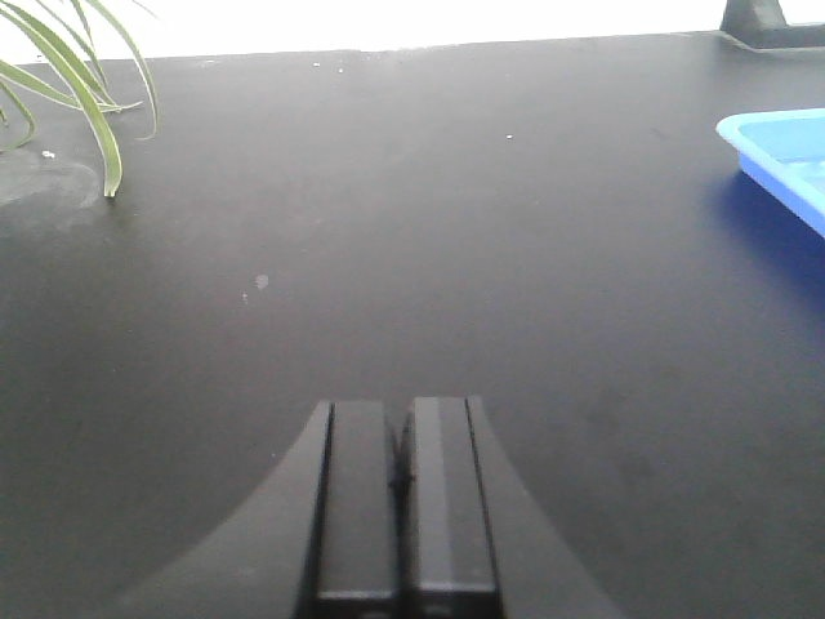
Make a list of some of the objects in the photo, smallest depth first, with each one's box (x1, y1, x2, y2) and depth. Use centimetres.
- black plastic object: [94, 402, 330, 619], 7.1 cm
- black plastic object: [467, 397, 623, 619], 7.2 cm
- black plastic object: [406, 398, 500, 619], 7.4 cm
- black plastic object: [316, 402, 398, 619], 8.0 cm
- blue plastic tray: [717, 108, 825, 237], 50.2 cm
- black plastic object: [721, 0, 825, 49], 74.2 cm

